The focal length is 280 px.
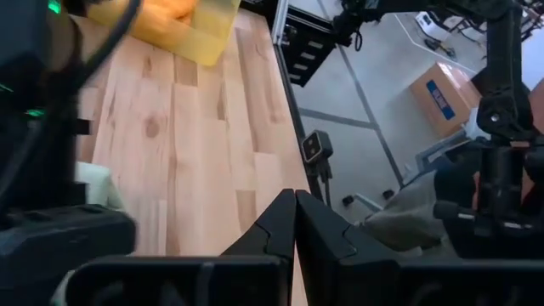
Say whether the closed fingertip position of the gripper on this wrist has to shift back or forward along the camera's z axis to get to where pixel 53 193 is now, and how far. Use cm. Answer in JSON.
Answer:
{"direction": "forward", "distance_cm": 4.3}

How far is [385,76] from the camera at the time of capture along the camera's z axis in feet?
9.483

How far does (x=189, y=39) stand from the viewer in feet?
1.532

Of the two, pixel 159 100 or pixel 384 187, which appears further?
pixel 384 187

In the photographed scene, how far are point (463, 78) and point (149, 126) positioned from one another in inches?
129.73

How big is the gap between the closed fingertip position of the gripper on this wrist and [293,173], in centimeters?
36.1

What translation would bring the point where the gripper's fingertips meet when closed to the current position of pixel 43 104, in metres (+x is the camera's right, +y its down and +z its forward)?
(-0.128, -0.045, 0.030)

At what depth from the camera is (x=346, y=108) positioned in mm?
2226

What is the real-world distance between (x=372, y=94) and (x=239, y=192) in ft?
8.016

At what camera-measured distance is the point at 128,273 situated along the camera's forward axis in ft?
0.109

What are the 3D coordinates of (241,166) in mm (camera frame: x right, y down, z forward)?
(-50, 17, 429)

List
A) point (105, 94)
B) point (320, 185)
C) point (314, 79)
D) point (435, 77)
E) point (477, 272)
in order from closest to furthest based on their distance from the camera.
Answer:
point (477, 272), point (105, 94), point (320, 185), point (314, 79), point (435, 77)

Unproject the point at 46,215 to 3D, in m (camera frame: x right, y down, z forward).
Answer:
(-0.105, 0.028, 0.125)

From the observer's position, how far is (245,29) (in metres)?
0.637

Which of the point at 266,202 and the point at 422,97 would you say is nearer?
the point at 266,202

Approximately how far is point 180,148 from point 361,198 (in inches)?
55.65

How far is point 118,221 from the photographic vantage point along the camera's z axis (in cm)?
12.5

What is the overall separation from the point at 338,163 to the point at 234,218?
1.524m

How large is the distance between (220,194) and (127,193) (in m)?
0.117

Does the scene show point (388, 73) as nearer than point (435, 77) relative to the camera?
No

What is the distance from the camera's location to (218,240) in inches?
13.85

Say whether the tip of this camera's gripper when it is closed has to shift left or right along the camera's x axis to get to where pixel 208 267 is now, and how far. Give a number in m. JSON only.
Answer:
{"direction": "left", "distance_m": 0.018}

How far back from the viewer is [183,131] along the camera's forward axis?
41.4 centimetres

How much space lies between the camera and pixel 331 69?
2459 mm

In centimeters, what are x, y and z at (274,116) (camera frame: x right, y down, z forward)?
(0.1, -7.3, 52.1)

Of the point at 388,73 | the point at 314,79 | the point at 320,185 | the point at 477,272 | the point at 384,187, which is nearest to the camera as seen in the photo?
the point at 477,272

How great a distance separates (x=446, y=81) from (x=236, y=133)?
284.5cm
